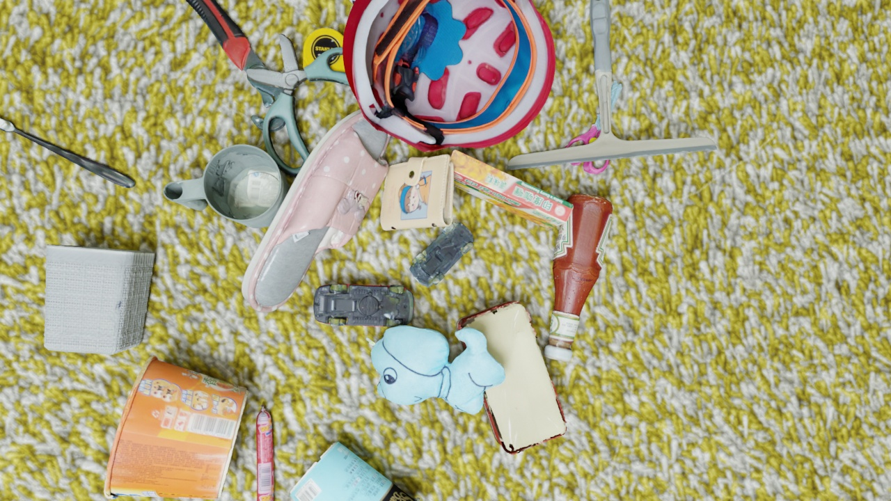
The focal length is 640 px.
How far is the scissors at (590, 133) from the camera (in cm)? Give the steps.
Edges: (615, 80), (566, 147)
Actual span parallel to the image plane ≈ 10.9 cm
Span in pixels = √((615 − 566)² + (147 − 80)²) = 83 px
Distance = focal length × actual span / span in pixels = 640 × 10.9 / 83 = 84.0 cm
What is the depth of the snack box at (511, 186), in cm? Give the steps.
Edges: (451, 159), (571, 214)
Actual span parallel to the image plane ≈ 16.1 cm
Span in pixels = √((571 − 451)² + (214 − 159)²) = 132 px
Distance = focal length × actual span / span in pixels = 640 × 16.1 / 132 = 78.1 cm
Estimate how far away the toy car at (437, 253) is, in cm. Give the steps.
Edges: (467, 228), (416, 280)
Actual span parallel to the image plane ≈ 8.9 cm
Span in pixels = √((467 − 416)² + (280 − 228)²) = 73 px
Distance = focal length × actual span / span in pixels = 640 × 8.9 / 73 = 78.0 cm
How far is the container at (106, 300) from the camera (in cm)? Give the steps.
Edges: (45, 298), (148, 298)
Actual span parallel to the image plane ≈ 11.7 cm
Span in pixels = 148 − 45 = 103 px
Distance = focal length × actual span / span in pixels = 640 × 11.7 / 103 = 72.7 cm
